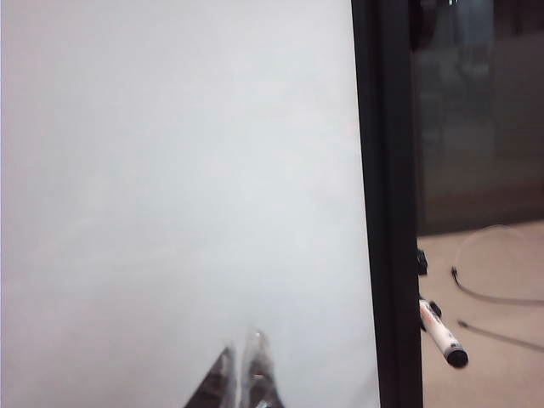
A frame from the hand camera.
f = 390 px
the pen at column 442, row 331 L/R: right
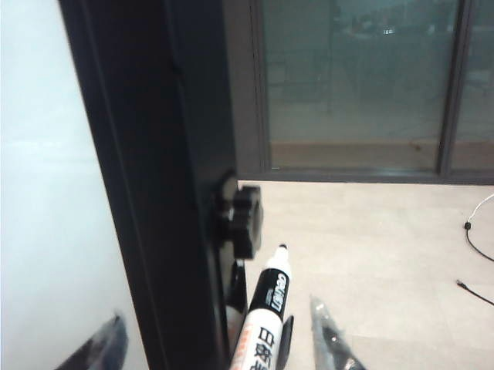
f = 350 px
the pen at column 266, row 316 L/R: right
